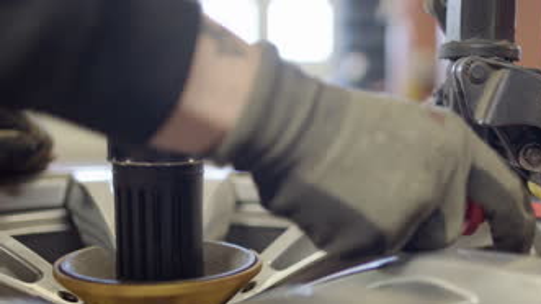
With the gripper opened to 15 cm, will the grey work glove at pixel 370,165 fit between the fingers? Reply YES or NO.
YES
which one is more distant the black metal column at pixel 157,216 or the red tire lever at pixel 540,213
The red tire lever, it's more distant.
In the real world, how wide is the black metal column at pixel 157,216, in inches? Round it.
Approximately 2 in.
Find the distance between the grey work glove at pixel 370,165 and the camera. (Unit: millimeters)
570 mm, roughly.
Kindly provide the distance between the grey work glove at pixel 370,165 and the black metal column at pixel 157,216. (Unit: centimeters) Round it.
Close to 16 cm.
